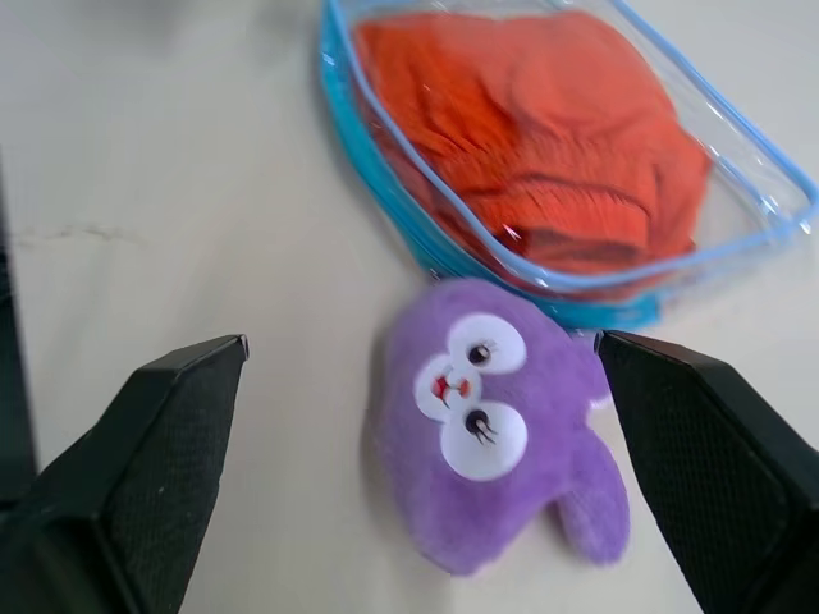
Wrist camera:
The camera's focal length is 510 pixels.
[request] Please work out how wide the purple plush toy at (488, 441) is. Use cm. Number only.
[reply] 6.7
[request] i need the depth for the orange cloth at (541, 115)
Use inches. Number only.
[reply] 9.5
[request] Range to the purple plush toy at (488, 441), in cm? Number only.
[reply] 15.0
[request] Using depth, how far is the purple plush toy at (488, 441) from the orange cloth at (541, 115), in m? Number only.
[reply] 0.165
